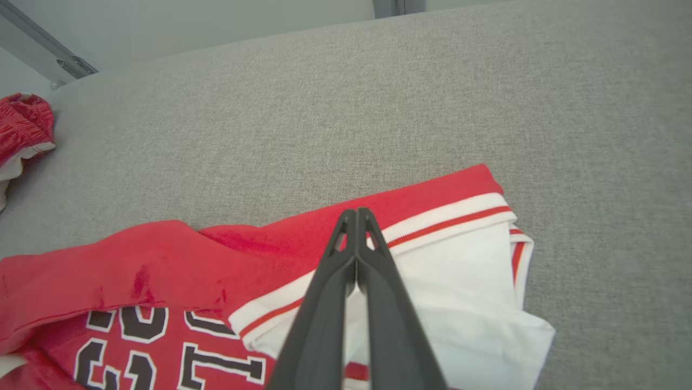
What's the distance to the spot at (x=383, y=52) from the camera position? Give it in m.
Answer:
about 0.244 m
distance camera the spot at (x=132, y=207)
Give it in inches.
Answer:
about 9.0 in
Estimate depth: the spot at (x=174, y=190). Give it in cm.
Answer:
about 22.4 cm
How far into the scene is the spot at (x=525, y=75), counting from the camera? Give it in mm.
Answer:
about 193 mm
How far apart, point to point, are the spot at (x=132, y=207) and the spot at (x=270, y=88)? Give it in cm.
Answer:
about 16.3 cm
